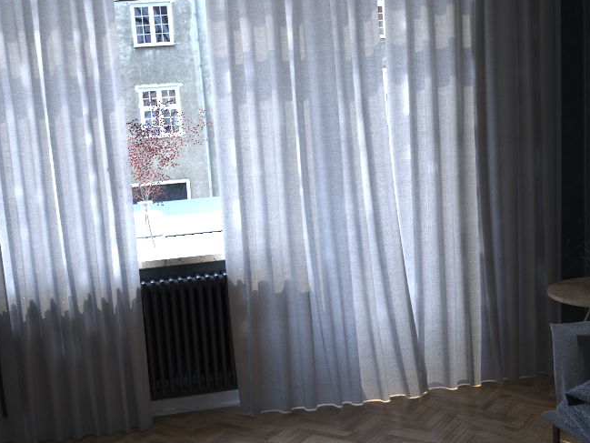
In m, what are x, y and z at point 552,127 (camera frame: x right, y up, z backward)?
(1.32, 0.48, -4.31)

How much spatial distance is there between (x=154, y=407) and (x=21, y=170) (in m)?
1.42

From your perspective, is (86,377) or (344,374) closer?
(86,377)

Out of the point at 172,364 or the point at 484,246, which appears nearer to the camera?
the point at 172,364

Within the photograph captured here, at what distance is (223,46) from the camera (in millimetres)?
3886

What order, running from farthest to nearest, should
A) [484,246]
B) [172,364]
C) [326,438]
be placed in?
[484,246] → [172,364] → [326,438]

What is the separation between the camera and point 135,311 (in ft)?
12.8

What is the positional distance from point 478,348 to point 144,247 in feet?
6.06

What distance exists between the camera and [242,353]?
4092 millimetres

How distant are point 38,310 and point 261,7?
5.91ft

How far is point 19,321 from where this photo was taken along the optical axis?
3.76 metres

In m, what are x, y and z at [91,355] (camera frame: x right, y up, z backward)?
(-1.00, -0.66, -3.89)

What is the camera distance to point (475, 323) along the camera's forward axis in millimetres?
4337

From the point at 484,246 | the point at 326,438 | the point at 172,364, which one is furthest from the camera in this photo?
the point at 484,246

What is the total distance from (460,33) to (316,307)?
155 centimetres

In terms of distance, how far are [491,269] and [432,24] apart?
1296mm

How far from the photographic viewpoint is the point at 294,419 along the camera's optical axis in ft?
13.2

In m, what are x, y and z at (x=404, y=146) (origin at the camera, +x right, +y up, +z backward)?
(0.55, 0.38, -4.16)

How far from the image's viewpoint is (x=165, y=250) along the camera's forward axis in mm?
4123

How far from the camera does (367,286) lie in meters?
4.12

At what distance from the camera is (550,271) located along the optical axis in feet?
14.5

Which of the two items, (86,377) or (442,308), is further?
(442,308)

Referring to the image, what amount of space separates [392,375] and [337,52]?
1.69 metres
